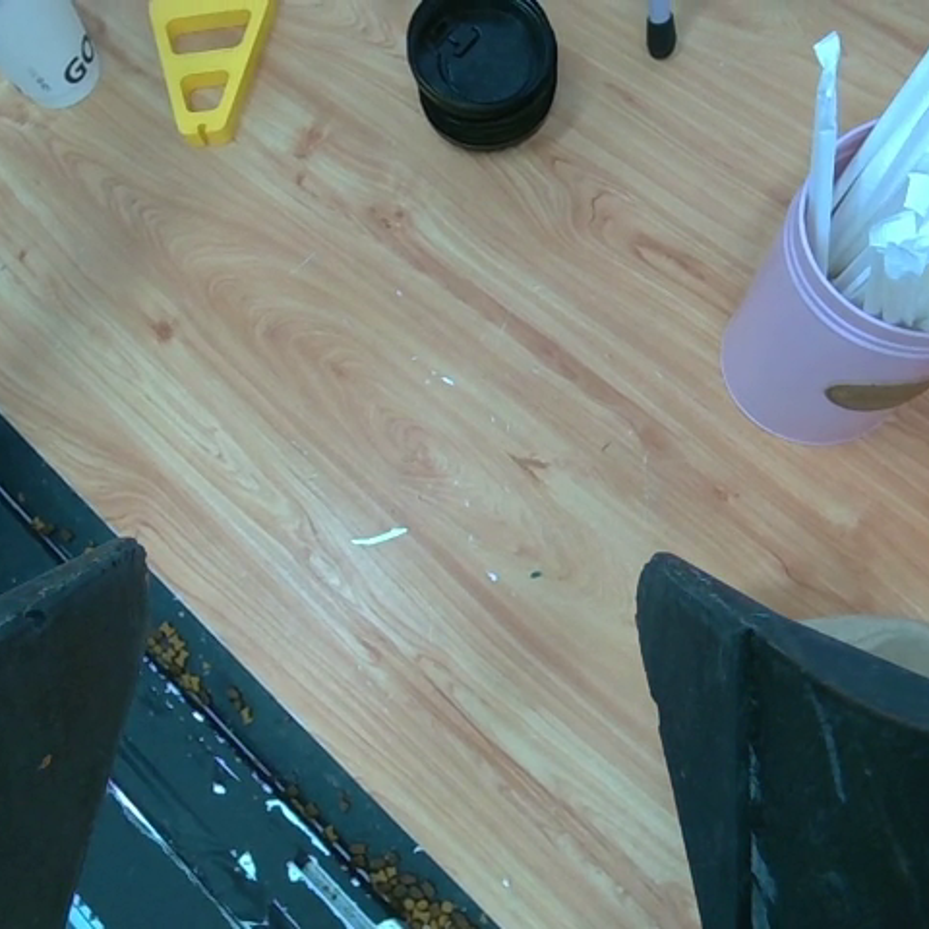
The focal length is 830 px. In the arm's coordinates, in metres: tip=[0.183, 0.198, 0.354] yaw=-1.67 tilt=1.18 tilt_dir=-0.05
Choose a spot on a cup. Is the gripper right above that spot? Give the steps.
Cup: pixel (827, 366)
Where the gripper would land: (487, 668)
Error right in the picture: about 0.169 m
Error up in the picture: about 0.130 m
Picture right, in the arm's axes = (cos(yaw), sin(yaw)) = (cos(-1.67), sin(-1.67)) = (-0.099, -0.995)
Picture up, in the arm's axes = (-sin(yaw), cos(yaw)) = (0.995, -0.099)
Move = error right * picture right + error up * picture up = 0.169 * (-0.099, -0.995) + 0.130 * (0.995, -0.099) = (0.113, -0.181) m
Goal = tip + move = (0.183, 0.198) + (0.113, -0.181) = (0.296, 0.017) m
Length of the move = sqrt(0.113^2 + (-0.181)^2) = 0.213 m
Lined up (within 0.02 m)? 0.213 >= 0.02, so no
